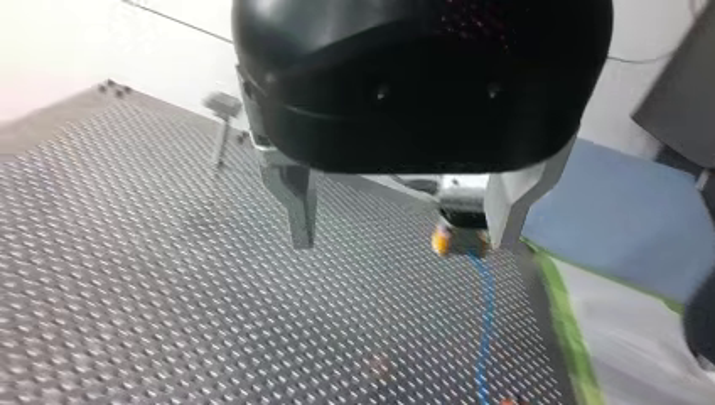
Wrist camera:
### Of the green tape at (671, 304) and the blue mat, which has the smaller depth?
the green tape

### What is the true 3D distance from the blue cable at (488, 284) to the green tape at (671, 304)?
17.9 inches

